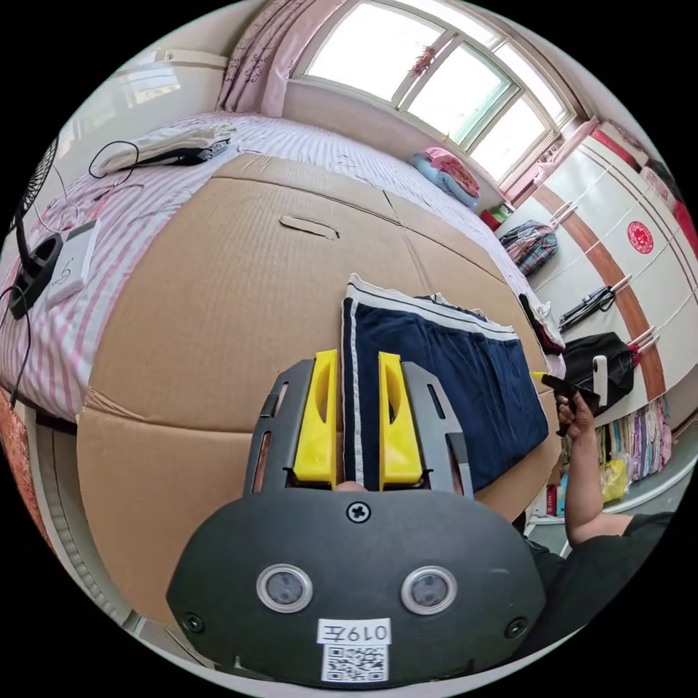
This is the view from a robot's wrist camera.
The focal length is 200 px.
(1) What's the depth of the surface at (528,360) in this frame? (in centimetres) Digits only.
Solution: 65
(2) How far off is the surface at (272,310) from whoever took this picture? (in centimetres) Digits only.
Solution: 28
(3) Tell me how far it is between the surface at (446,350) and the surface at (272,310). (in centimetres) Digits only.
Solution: 33
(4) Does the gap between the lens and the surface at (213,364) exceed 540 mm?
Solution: no
